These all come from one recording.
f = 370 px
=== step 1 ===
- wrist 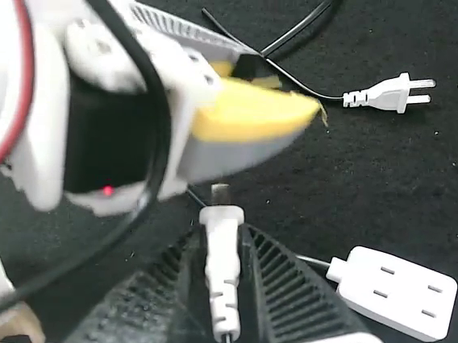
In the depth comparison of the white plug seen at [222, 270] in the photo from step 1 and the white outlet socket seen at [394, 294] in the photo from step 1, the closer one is the white plug.
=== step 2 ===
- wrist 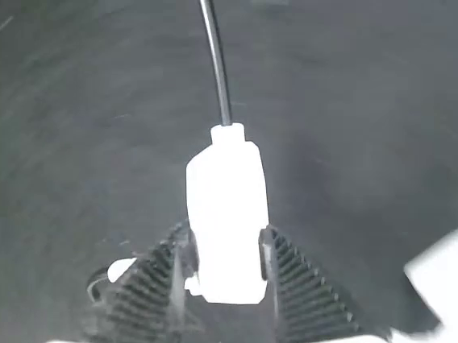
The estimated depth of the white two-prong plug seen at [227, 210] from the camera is 13 cm.
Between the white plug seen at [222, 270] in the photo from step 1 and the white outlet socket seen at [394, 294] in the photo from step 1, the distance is 9 cm.
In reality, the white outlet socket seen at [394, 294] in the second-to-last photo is 3 cm wide.
